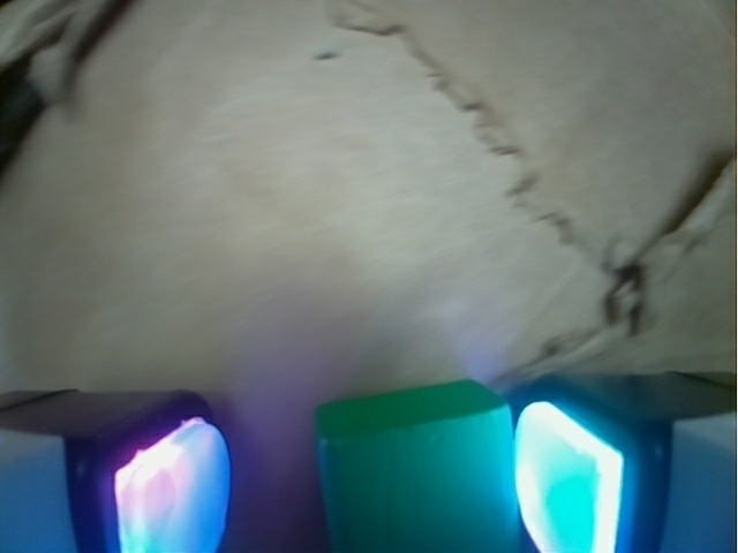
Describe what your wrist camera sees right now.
A green block sits at the bottom of the view, between two dark gripper fingers with brightly glowing pads. Behind it is a pale, worn surface with a jagged tear or crack toward the right. The picture is rather blurry, and a dark shape shows at the left edge.
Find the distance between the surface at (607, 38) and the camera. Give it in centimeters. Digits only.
6.7
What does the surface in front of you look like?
It is a pale greyish-beige surface with a ragged, torn-looking edge or crack running across it.
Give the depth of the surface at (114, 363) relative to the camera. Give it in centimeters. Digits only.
6.9
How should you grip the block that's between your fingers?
Close both fingers evenly on its opposite sides.
